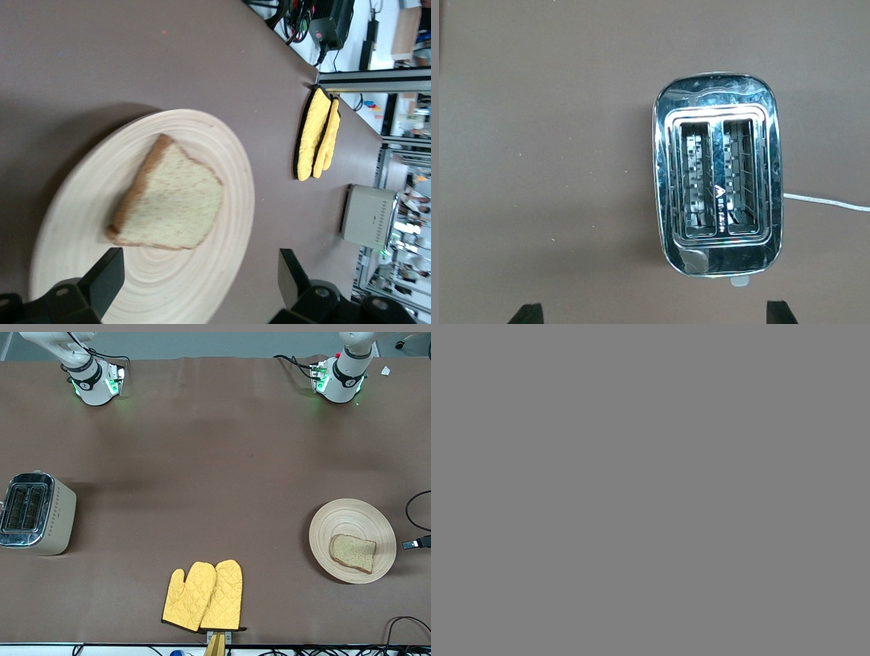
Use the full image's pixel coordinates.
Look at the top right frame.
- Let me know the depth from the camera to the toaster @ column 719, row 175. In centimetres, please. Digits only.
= 46.1
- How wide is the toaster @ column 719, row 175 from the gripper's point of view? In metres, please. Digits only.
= 0.154
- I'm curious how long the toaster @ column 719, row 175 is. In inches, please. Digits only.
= 9.8
